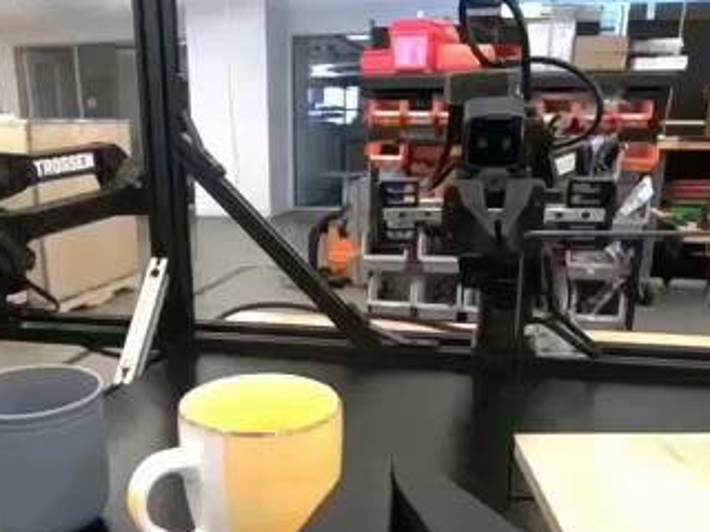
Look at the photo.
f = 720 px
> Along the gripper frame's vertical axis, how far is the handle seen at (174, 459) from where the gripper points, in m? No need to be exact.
You'd move 0.12 m down.
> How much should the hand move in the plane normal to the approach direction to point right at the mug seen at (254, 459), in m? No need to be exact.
Move the gripper 0.04 m to the left and 0.11 m down.
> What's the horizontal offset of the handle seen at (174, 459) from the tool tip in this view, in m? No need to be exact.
My estimate is 0.08 m to the left.
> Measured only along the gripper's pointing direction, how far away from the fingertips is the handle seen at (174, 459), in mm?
Roughly 224 mm ahead of the tips.
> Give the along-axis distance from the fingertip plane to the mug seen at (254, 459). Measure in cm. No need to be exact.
21 cm along the approach axis.
